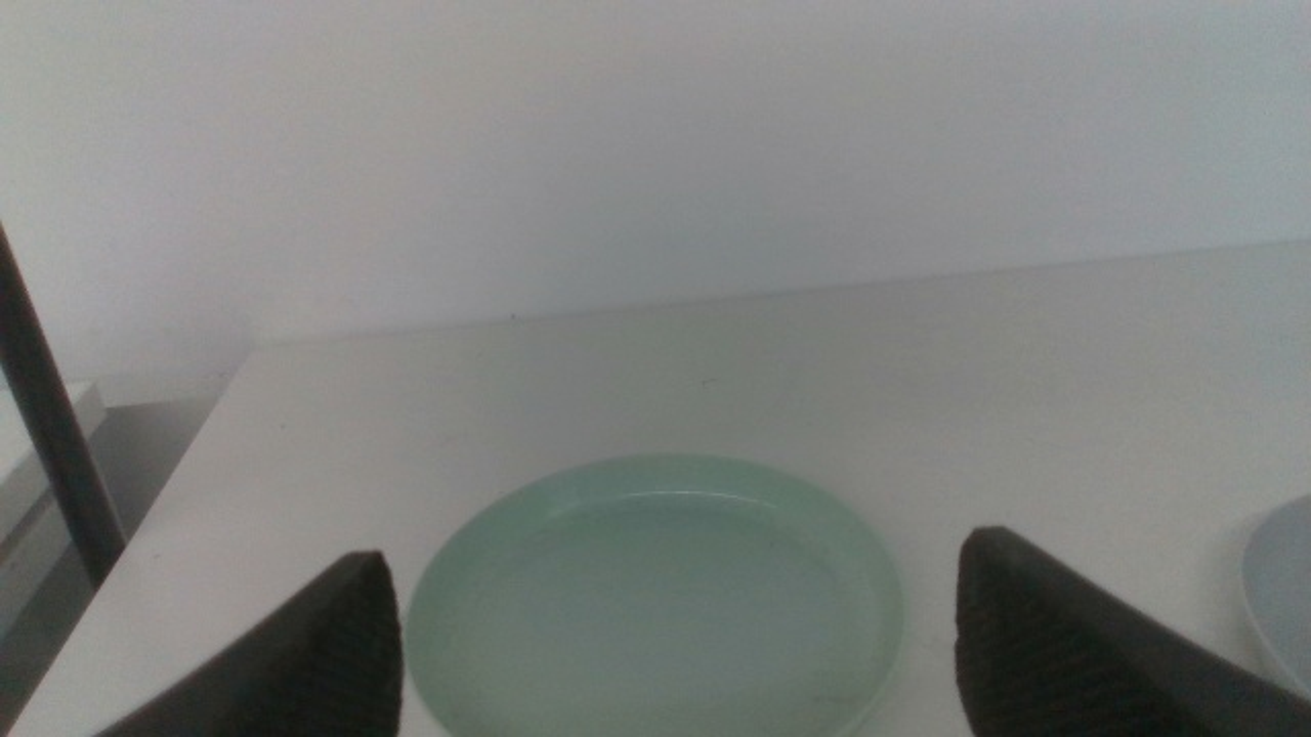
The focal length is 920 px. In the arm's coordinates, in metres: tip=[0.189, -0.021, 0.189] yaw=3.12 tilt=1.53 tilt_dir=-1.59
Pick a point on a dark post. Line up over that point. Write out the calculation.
Dark post: pixel (50, 410)
Where the gripper would land: below the image
Offset right in the image ≈ -0.272 m
Offset up in the image ≈ 0.270 m
Image right, in the arm's axes = (cos(yaw), sin(yaw)) = (cos(3.12), sin(3.12)) = (-1.000, 0.022)
Image up, in the arm's axes = (-sin(yaw), cos(yaw)) = (-0.022, -1.000)
Move = offset right × image right + offset up × image up = -0.272 × (-1.000, 0.022) + 0.270 × (-0.022, -1.000) = (0.266, -0.276) m
New position = tip + move = (0.189, -0.021) + (0.266, -0.276) = (0.455, -0.297) m
Distance to move = √(0.266² + (-0.276)²) = 0.383 m
Lined up before moving (within 0.02 m)? 0.383 ≥ 0.02, so no
